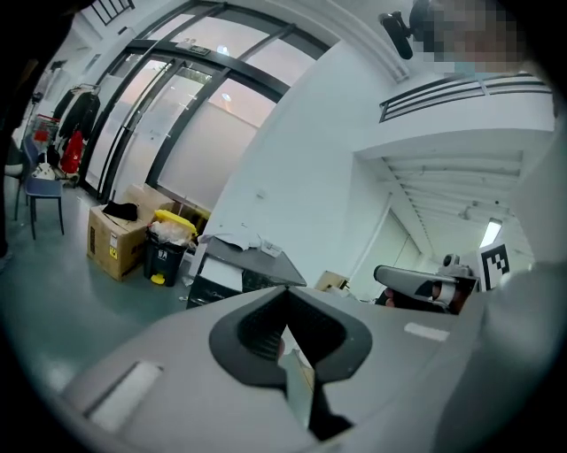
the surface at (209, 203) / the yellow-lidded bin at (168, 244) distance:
0.78 meters
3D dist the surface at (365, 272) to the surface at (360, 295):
0.63 meters
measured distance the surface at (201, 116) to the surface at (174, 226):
1.39 meters
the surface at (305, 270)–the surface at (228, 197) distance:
1.33 meters
